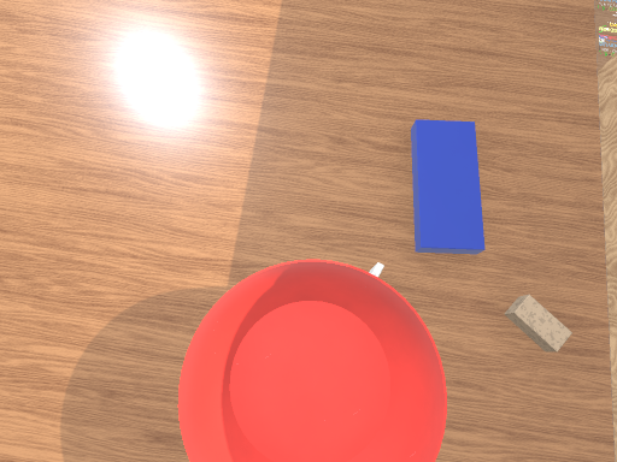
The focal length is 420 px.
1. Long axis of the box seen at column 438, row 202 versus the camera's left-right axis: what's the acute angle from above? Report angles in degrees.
about 88 deg
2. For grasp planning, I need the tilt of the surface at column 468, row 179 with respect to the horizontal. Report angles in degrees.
about 0 deg
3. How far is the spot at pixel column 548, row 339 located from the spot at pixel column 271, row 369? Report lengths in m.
about 0.308 m
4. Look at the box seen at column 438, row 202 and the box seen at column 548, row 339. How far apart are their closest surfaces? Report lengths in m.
about 0.068 m
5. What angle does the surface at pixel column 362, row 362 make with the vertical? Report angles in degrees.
about 90 deg
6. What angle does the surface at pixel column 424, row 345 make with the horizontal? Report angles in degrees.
about 85 deg
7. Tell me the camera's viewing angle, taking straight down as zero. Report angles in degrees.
about 15 deg
